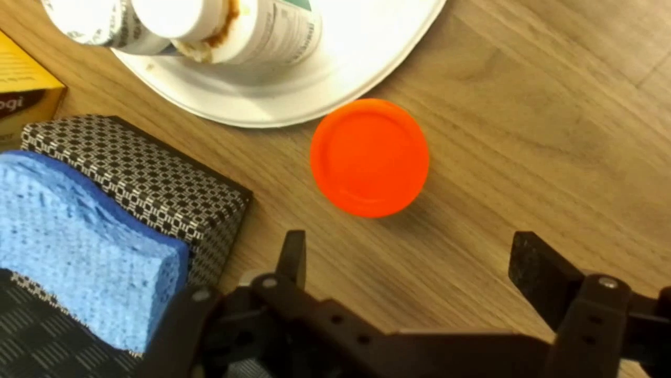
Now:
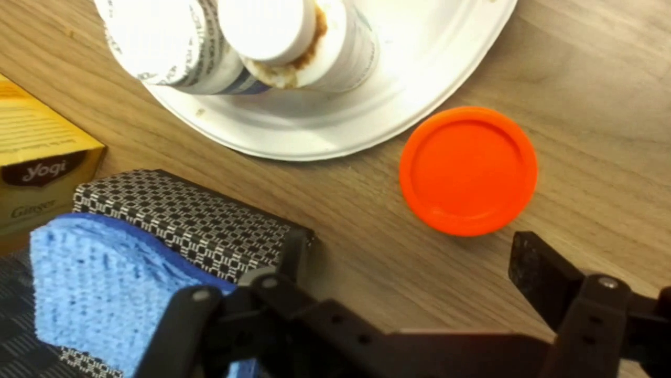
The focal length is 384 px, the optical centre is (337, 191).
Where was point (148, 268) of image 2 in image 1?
[80, 209]
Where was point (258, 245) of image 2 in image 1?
[188, 200]
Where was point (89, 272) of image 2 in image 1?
[28, 206]
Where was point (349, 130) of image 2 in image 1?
[284, 104]
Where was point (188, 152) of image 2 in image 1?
[142, 103]
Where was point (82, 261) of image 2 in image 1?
[21, 196]
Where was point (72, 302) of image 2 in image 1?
[14, 231]
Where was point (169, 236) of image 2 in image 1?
[105, 182]
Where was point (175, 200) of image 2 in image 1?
[119, 149]
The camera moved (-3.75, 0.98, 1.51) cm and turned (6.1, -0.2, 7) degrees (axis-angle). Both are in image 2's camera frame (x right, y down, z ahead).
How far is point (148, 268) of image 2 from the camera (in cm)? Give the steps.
Same point in image 1: (80, 209)
Lens distortion: small
Corrected for the turn = (80, 209) rotated by (-6.1, 0.2, -7) degrees = (85, 282)
Parallax in x = 85 - 148 = -63 px
Pixels from centre = 85 - 337 = -252 px
Depth = (focal length × move right - pixels from centre × move ahead) / parallax = (384 × (-3.75) - (-252) × 1.51) / (-63) = (-1440 - (-380.52)) / (-63) = -1059.48 / (-63) = 16.8 cm
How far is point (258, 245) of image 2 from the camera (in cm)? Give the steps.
Same point in image 1: (188, 200)
Lens distortion: small
Corrected for the turn = (188, 200) rotated by (-6.1, 0.2, -7) degrees = (193, 259)
Parallax in x = 193 - 258 = -65 px
Pixels from centre = 193 - 337 = -144 px
Depth = (focal length × move right - pixels from centre × move ahead) / parallax = (384 × (-3.75) - (-144) × 1.51) / (-65) = (-1440 - (-217.44)) / (-65) = -1222.56 / (-65) = 18.8 cm
